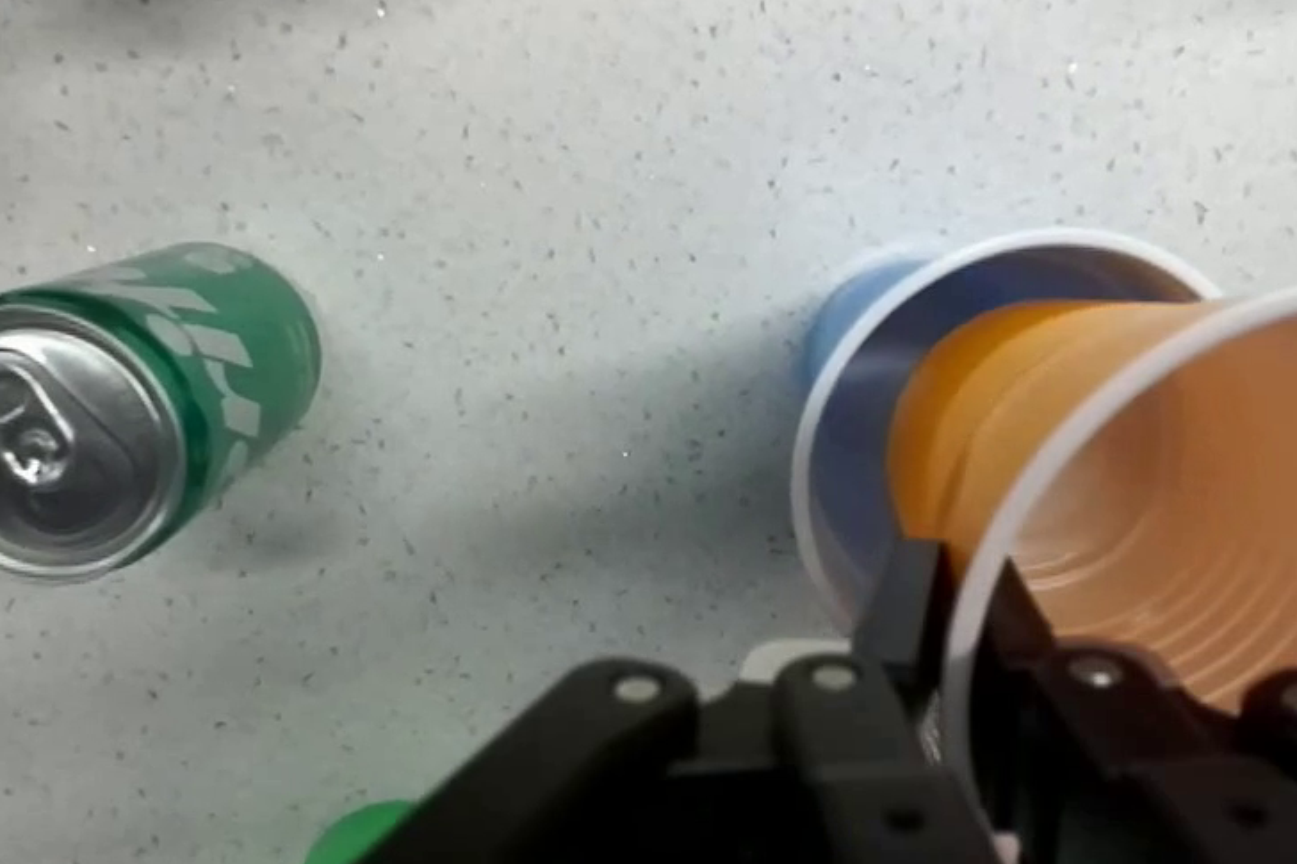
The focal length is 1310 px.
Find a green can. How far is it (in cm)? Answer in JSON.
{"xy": [114, 385], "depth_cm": 24.3}
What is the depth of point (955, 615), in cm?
14.6
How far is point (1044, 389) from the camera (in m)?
0.164
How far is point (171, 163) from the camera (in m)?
0.337
